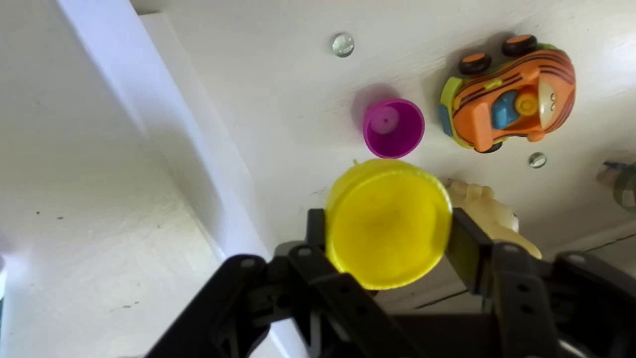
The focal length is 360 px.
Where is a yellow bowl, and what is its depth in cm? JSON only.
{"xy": [390, 229], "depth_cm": 16.6}
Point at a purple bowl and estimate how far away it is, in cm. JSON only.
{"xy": [394, 129], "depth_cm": 38.5}
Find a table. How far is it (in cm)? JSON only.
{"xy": [278, 65], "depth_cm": 34.7}
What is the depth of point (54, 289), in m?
0.174
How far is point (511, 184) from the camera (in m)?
0.439
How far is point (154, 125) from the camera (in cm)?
16.1
